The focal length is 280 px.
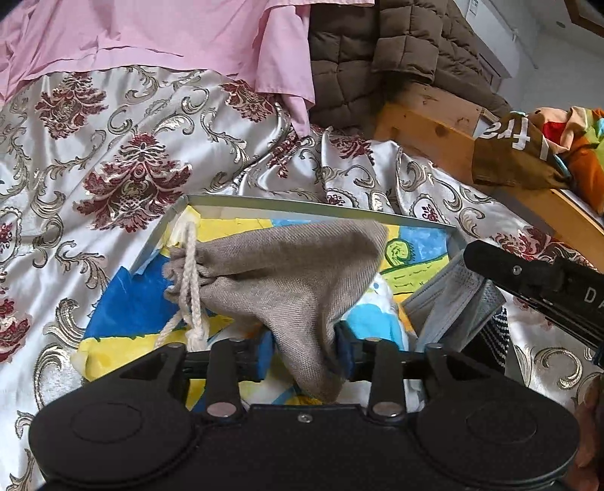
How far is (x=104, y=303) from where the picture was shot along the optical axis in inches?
7.18

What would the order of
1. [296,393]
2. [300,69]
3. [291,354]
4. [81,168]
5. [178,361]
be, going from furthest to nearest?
[300,69] → [81,168] → [296,393] → [291,354] → [178,361]

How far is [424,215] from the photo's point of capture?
1.199ft

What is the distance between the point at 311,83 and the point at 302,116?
0.308ft

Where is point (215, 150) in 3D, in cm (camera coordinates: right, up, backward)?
(-14.0, 17.2, -40.2)

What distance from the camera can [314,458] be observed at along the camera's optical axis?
4.7 centimetres

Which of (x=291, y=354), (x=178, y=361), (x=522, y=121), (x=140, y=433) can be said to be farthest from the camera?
(x=522, y=121)

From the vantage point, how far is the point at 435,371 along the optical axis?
76 mm

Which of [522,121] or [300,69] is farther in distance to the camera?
[300,69]

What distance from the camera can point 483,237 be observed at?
33.6 centimetres

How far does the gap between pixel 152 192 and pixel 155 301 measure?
0.18 meters

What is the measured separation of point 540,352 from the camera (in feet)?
0.73

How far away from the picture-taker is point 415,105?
0.52 m

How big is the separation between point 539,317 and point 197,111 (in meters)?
0.57

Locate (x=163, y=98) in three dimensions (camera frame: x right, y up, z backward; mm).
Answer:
(-248, 282, -388)

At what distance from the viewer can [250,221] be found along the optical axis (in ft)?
1.10

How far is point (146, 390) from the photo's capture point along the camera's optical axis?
61mm

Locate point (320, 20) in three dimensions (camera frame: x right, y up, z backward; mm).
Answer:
(35, 577, -498)

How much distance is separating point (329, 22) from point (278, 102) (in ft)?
0.84

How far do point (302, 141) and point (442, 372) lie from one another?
22.43 inches

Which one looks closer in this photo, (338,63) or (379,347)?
(379,347)

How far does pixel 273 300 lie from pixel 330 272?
32 mm

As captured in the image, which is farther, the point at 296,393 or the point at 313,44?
the point at 313,44
